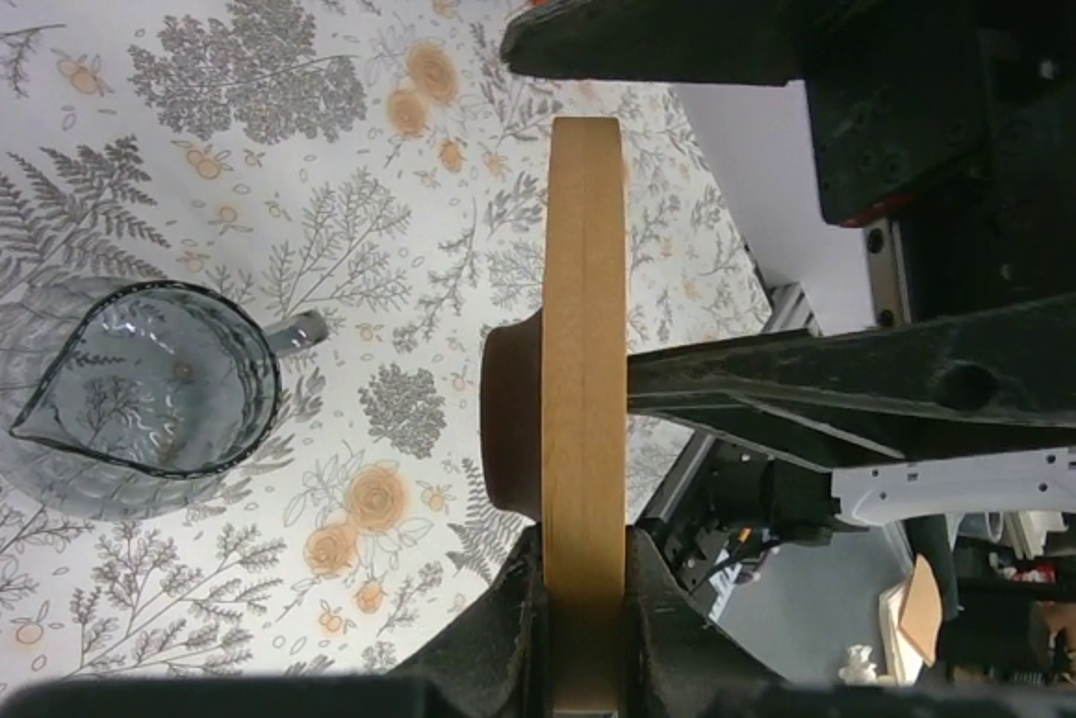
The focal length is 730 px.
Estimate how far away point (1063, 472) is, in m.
0.453
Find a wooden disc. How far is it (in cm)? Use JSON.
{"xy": [585, 190], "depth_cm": 11.0}
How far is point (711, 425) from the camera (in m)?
0.163
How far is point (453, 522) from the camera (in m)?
0.480
